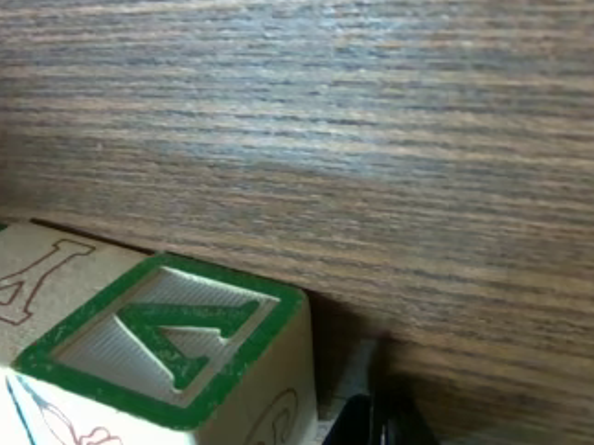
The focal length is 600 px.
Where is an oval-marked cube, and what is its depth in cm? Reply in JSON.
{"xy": [162, 388], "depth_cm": 7.4}
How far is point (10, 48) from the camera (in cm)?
9.2
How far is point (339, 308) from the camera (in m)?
0.09
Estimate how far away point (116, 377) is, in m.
0.08
